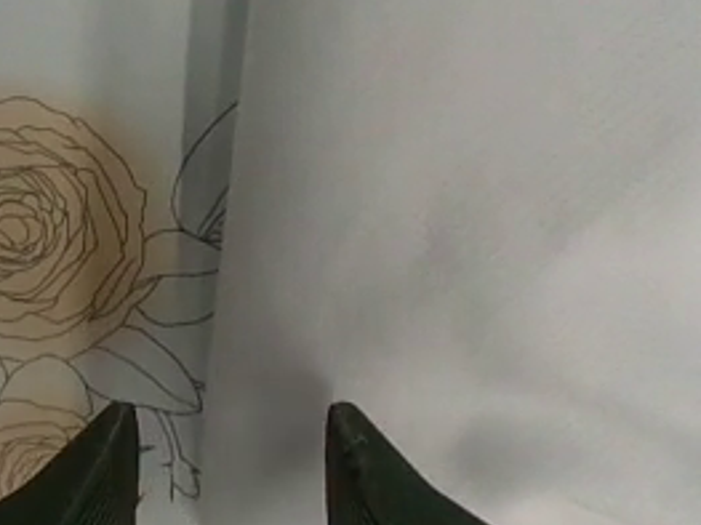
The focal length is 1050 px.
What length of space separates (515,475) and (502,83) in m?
0.063

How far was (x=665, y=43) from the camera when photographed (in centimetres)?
16.0

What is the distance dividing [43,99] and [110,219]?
20 millimetres

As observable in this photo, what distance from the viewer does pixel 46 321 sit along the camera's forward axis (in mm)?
154

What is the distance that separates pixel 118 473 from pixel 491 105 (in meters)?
0.076

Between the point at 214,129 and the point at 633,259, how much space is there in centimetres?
6.9

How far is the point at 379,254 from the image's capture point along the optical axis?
16.1cm

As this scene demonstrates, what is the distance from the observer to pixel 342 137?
155 mm

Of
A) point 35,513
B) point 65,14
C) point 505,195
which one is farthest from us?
point 505,195

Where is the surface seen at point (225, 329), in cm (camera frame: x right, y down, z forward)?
(-1.9, 1.0, 16.0)

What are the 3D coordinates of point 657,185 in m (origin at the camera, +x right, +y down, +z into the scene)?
(0.047, -0.012, 0.167)

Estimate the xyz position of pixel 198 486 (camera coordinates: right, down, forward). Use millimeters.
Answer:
(-25, 37, 169)

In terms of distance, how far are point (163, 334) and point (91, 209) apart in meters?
0.023

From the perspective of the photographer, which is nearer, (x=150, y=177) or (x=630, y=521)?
(x=150, y=177)

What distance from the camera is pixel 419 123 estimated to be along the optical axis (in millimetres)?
156

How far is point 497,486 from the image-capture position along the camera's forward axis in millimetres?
173

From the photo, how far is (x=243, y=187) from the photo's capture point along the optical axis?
0.154 meters

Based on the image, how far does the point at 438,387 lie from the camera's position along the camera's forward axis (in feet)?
0.549

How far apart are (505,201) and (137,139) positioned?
2.20 inches

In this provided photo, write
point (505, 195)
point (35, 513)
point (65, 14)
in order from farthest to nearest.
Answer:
point (505, 195)
point (65, 14)
point (35, 513)

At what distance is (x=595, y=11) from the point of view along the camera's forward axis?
156 millimetres

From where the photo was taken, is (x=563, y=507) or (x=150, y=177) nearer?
(x=150, y=177)
